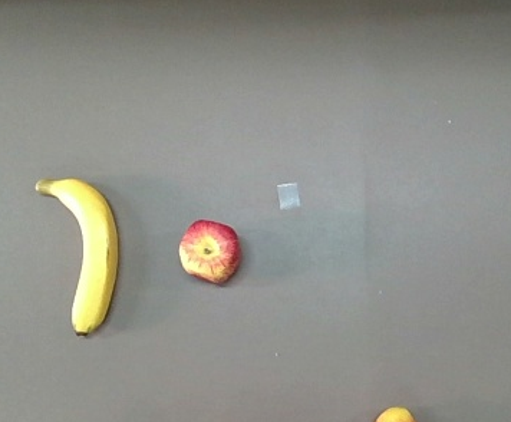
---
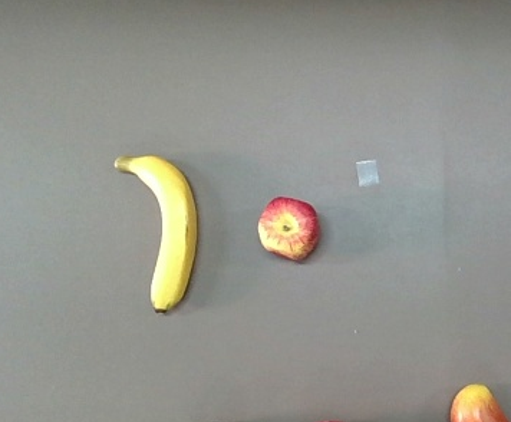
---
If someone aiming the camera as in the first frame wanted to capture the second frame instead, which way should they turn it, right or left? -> Left
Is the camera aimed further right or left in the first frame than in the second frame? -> Right
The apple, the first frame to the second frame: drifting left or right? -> Right
